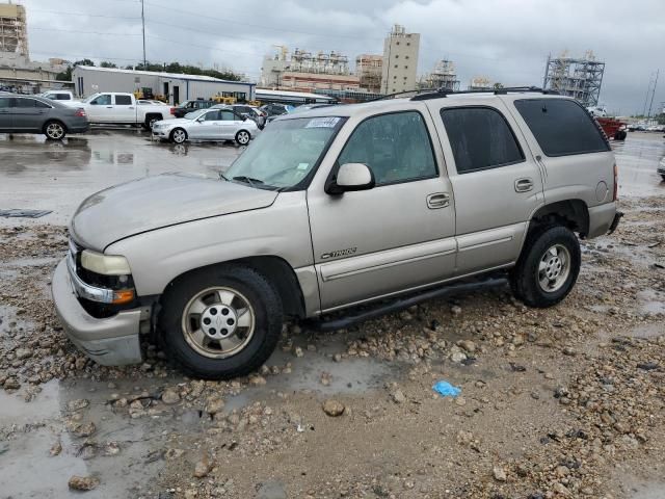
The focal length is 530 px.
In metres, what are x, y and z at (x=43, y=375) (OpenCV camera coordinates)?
(-1.92, 0.84, 3.51)

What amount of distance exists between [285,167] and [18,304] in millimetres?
2729

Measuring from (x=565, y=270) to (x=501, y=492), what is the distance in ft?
9.42

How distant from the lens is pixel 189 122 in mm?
22594

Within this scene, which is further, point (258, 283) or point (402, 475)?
point (258, 283)

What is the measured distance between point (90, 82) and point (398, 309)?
56.9 metres

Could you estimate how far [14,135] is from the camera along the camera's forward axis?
22781 millimetres

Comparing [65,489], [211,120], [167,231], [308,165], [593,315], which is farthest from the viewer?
[211,120]

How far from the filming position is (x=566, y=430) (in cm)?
308

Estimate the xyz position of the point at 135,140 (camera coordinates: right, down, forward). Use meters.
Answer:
(-8.55, -4.71, 22.98)

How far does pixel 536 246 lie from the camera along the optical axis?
462cm

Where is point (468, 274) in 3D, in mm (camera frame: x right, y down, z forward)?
(1111, 209, 4340)

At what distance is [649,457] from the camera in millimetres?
2859

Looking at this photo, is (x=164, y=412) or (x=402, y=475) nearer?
(x=402, y=475)

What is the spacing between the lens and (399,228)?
3783 millimetres

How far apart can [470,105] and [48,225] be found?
19.7 feet

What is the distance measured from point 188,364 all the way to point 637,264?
225 inches

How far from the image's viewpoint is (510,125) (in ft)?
14.9

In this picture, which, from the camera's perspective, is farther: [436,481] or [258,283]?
[258,283]

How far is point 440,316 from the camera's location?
470 centimetres

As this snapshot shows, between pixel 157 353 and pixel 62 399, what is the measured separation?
722 millimetres

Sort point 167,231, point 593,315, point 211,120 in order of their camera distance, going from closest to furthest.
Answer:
point 167,231 < point 593,315 < point 211,120

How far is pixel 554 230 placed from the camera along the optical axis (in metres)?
4.71
